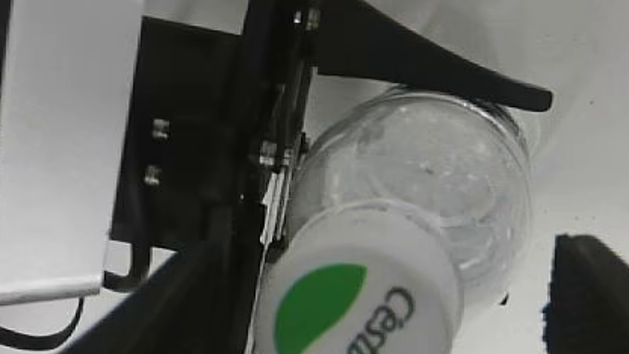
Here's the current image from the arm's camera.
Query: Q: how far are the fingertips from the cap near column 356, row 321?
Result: 9 mm, roughly.
